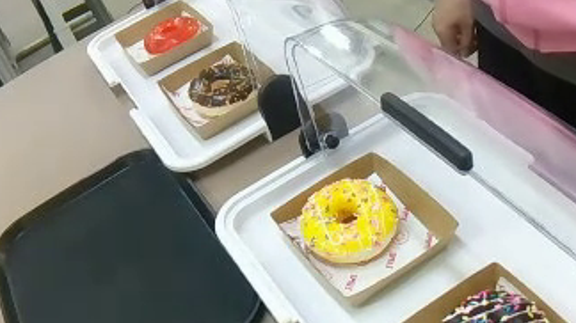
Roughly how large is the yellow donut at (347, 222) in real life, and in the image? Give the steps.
Real span ≈ 9.2 cm
Opposite edges: (301, 221), (397, 221)
Span in pixels = 397 - 301 = 96 px
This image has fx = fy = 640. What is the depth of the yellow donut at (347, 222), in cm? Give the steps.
Distance from the camera = focal length · real span / span in pixels = 640 · 9.2 / 96 = 61.3 cm
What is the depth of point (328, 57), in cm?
57.2
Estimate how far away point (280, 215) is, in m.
0.65
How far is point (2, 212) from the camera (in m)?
0.81
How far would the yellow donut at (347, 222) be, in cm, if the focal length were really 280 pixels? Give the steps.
Distance from the camera = focal length · real span / span in pixels = 280 · 9.2 / 96 = 26.8 cm
